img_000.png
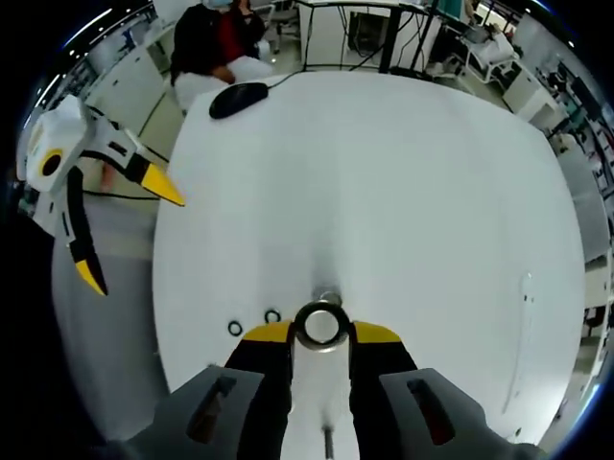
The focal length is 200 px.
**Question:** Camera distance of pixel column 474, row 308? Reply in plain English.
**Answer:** Maybe 19.7 cm.

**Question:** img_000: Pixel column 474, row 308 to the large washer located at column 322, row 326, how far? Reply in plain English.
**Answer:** approx 20.6 cm

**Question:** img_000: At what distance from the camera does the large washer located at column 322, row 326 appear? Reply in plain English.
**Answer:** 20.3 cm.

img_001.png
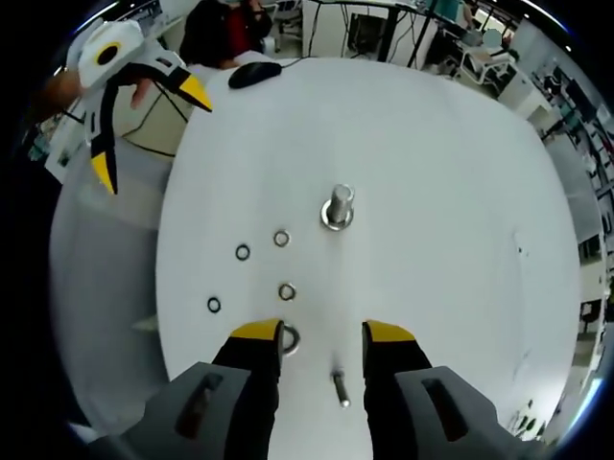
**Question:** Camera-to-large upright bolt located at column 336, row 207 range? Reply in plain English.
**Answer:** 18.7 cm, roughly.

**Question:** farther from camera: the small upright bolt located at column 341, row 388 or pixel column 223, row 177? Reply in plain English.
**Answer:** My answer is pixel column 223, row 177.

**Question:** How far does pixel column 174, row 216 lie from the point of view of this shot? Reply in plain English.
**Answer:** 23.5 cm.

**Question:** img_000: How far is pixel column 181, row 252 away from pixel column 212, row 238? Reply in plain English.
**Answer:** My estimate is 5.4 cm.

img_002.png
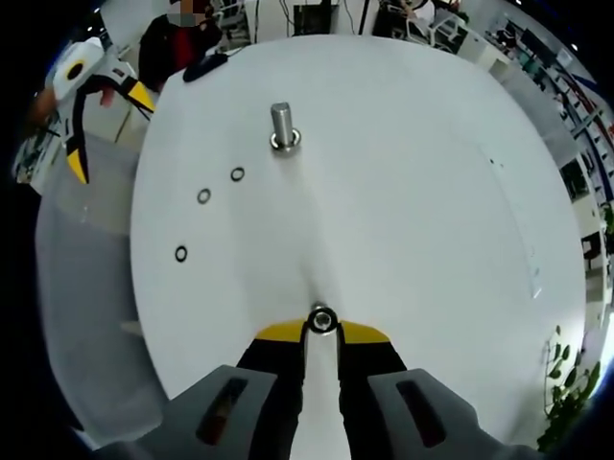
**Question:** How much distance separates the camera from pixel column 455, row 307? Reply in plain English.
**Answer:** Somewhere near 18.2 cm.

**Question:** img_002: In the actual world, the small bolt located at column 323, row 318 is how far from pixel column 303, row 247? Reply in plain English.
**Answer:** About 8.7 cm apart.

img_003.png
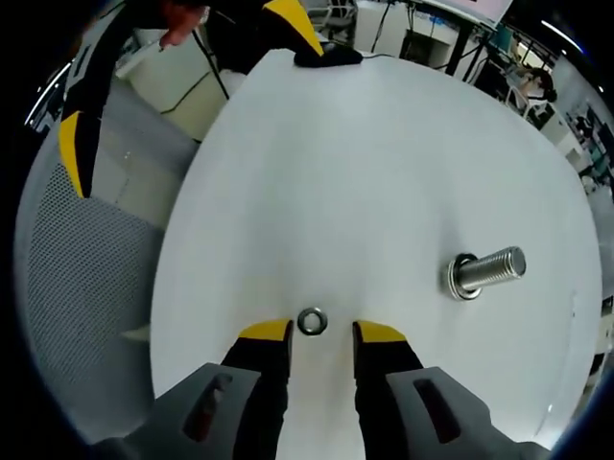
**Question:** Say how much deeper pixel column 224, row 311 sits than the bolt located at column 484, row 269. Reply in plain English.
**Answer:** Pixel column 224, row 311 is 3.8 cm farther back.

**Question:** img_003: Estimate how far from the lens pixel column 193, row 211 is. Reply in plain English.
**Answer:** Estimated at 15.4 cm.

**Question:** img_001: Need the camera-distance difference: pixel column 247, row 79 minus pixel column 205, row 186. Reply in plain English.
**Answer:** 4.6 cm, approximately.

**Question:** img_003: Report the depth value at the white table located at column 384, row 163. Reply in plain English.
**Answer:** Around 16.6 cm.

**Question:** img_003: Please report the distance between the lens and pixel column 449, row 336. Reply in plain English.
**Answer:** It's about 11.5 cm away.

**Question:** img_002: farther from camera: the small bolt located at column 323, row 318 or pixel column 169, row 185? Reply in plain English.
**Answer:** Pixel column 169, row 185, it's more distant.

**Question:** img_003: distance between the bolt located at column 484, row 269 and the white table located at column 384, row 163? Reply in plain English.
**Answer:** ~12.1 cm

